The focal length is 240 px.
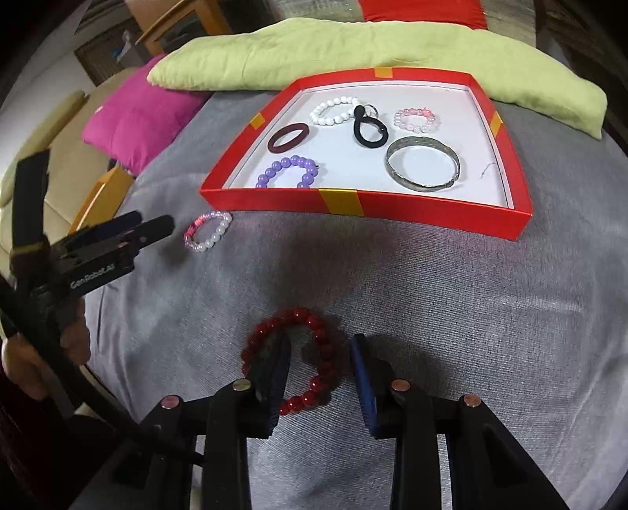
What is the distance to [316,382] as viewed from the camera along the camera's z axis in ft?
0.388

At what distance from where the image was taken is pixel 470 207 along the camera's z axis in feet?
0.382

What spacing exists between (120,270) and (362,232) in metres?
0.165

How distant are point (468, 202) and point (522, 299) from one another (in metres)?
0.068

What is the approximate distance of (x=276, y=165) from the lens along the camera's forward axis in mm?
203

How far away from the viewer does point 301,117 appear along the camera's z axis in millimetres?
252

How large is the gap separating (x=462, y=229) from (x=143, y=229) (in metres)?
0.228

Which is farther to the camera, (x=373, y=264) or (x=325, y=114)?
(x=325, y=114)

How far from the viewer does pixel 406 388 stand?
0.244 ft

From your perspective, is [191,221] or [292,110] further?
[292,110]

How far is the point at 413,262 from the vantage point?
0.454 ft

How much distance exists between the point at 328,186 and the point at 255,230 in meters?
0.067

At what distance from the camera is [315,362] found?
0.423 ft

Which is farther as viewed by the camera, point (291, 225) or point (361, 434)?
point (291, 225)

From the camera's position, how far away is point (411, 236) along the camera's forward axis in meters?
0.146

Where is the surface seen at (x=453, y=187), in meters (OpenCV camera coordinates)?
(0.101, -0.066, 0.150)

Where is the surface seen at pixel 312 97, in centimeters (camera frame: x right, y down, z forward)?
(-0.8, -25.9, 27.8)

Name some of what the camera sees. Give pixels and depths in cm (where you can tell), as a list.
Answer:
- red bead bracelet (298, 357)
- red box (424, 204): 13.1 cm
